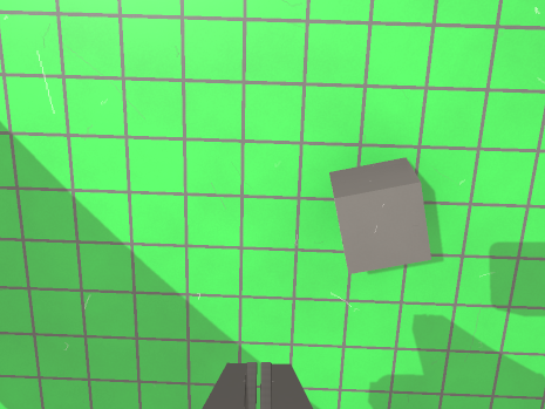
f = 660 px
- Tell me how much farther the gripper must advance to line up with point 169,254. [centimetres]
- 17.9 cm
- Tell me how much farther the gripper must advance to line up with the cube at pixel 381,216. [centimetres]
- 14.3 cm
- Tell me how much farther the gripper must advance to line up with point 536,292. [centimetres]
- 17.4 cm
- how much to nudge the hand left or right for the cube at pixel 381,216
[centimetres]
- 4.7 cm right
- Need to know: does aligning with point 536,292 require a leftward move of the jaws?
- no
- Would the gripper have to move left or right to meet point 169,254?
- left
